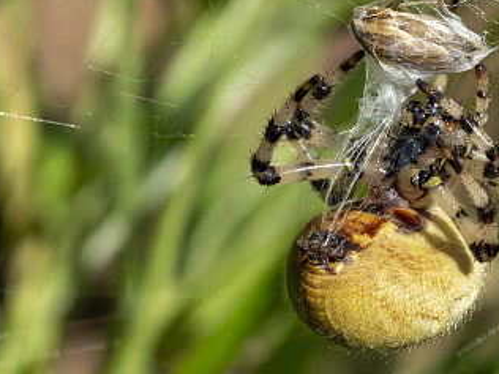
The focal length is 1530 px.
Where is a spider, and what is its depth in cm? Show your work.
Position in the image: (411, 183)
Edges: (338, 341), (474, 35)
Size in pixels = sqrt((474 - 338)^2 + (341 - 35)^2) = 335 px
True size: about 1.9 cm
Distance from the camera = focal length * true size / size in pixels = 1530 * 1.9 / 335 = 8.7 cm
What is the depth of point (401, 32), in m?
0.081
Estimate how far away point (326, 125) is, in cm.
9.2
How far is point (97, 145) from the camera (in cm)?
10.0
